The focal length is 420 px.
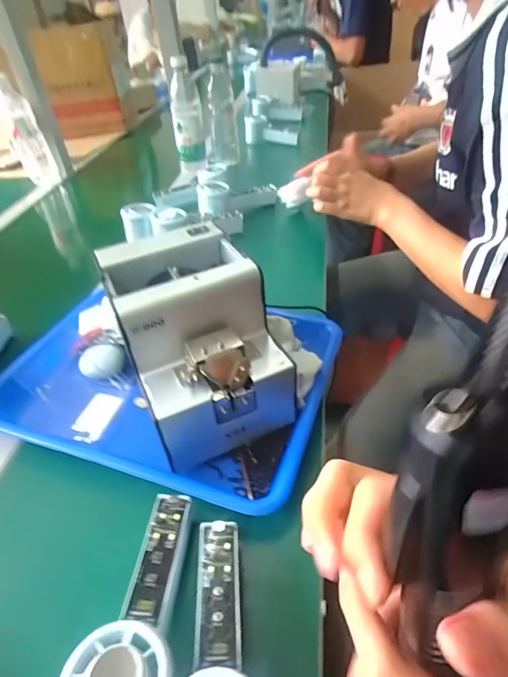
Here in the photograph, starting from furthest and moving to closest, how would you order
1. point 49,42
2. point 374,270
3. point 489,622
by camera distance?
point 49,42, point 374,270, point 489,622

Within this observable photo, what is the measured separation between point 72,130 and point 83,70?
6.93 inches

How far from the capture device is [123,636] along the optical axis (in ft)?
0.783

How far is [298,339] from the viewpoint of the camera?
1.620 ft

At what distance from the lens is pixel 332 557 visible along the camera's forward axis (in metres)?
0.178

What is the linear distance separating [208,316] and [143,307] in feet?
0.196

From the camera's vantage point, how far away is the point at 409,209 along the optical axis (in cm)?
58.4

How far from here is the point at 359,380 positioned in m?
1.313

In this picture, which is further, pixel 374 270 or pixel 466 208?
pixel 374 270

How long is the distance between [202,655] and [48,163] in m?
1.100

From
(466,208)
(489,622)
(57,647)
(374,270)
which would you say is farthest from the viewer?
(374,270)

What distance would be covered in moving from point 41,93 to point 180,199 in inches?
18.48

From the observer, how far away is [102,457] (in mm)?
369

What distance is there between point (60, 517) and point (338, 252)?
114.8cm

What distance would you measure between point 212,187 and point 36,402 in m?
0.463

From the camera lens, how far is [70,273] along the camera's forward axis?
3.716ft

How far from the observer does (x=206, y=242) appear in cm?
41.5

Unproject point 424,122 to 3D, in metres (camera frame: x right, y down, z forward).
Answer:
(0.513, -0.650, 1.279)

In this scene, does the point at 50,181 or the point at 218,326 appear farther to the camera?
the point at 50,181

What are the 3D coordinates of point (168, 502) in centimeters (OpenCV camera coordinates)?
(-6.7, 12.8, 32.8)

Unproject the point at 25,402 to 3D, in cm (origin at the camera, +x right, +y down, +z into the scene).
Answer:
(-24.7, 6.9, 45.4)

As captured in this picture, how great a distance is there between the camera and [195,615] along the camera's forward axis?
0.846 feet

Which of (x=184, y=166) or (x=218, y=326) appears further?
(x=184, y=166)
